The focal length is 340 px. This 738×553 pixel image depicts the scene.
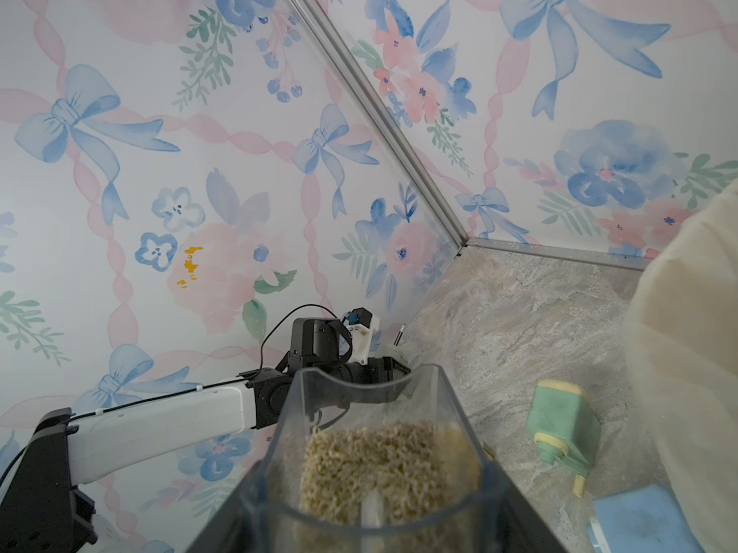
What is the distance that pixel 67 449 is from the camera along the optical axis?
1.104 feet

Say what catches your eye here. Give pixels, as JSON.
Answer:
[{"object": "clear pencil sharpener tray", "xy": [371, 401]}]

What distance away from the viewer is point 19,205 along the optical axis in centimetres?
50.9

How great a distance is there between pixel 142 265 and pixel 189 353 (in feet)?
0.55

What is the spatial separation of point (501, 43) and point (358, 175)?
0.36 metres

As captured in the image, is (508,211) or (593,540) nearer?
(593,540)

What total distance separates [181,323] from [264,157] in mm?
319

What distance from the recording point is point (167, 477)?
67.6 centimetres

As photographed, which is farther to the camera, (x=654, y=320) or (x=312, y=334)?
(x=312, y=334)

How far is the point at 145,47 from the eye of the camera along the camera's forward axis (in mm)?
538

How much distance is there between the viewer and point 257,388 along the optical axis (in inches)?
17.54

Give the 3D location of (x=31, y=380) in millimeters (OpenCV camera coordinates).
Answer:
(-526, 153, 554)

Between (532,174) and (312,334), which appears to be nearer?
(312,334)

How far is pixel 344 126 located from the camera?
699mm

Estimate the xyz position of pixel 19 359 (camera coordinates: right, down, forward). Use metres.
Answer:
(-0.531, 0.120, 0.542)

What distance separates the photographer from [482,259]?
2.478 feet

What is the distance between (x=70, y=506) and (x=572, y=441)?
1.625 ft

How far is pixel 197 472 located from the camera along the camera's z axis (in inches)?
27.53
